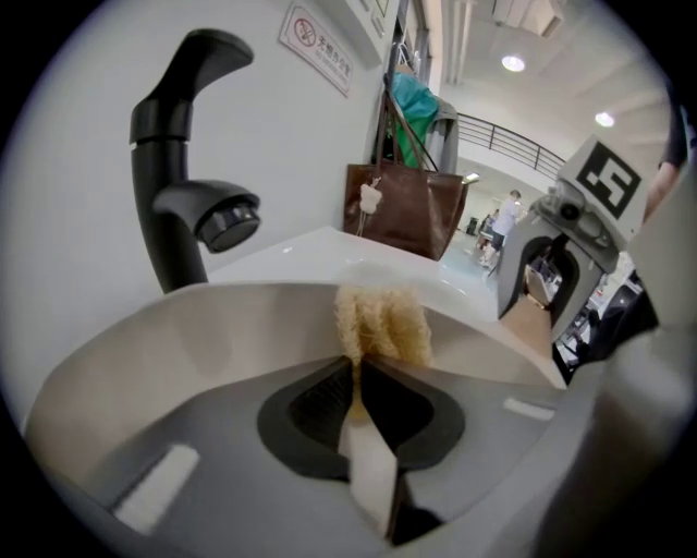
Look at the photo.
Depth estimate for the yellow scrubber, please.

The yellow scrubber has a depth from the camera of 115mm.

